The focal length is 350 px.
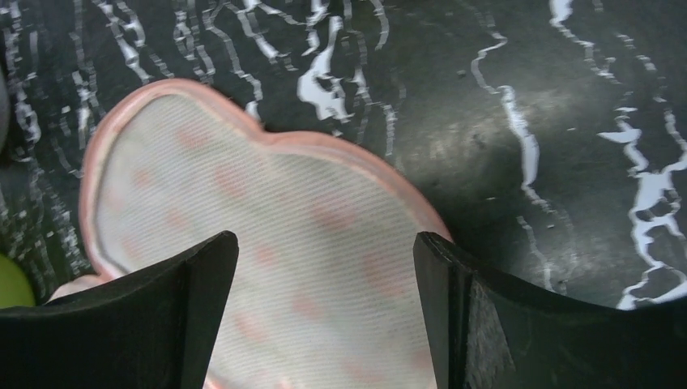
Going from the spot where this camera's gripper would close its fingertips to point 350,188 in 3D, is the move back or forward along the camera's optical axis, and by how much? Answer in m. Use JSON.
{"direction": "forward", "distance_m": 0.053}

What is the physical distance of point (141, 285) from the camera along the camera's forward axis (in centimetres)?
8.4

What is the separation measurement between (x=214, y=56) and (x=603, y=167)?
9.10 inches

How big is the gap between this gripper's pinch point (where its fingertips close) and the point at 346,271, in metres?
0.068

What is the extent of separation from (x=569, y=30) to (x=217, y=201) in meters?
0.220

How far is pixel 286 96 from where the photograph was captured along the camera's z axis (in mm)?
215

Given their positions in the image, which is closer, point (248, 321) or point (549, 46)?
point (549, 46)

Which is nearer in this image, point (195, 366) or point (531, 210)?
point (195, 366)

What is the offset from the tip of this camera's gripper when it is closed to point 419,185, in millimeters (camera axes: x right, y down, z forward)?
(48, -24, 39)

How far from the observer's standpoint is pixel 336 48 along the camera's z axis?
0.648ft

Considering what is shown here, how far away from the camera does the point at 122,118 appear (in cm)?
26.7

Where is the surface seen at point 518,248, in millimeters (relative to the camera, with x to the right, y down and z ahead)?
(86, 25, 172)

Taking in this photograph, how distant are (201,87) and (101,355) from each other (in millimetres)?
207

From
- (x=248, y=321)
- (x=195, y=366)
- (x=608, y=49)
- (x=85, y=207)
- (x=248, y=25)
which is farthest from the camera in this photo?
(x=85, y=207)

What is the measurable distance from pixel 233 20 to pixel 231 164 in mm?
92

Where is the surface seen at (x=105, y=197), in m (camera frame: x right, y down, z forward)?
(-0.198, -0.001, 0.289)

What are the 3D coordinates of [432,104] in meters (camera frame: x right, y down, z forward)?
(0.045, -0.048, 0.180)

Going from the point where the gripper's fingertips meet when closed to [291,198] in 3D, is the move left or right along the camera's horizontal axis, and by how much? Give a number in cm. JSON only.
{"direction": "left", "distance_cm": 2.5}

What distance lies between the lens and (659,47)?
0.463 feet

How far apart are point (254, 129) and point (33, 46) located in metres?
0.260

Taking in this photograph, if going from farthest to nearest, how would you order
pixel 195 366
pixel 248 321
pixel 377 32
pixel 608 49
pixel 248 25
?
pixel 248 321, pixel 248 25, pixel 377 32, pixel 608 49, pixel 195 366

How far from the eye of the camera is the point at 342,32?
19.5 cm

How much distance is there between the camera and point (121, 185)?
0.281m

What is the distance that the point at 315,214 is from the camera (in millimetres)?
214

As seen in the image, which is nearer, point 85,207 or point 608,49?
point 608,49

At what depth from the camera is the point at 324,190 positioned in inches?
8.25

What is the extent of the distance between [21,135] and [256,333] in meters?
0.312
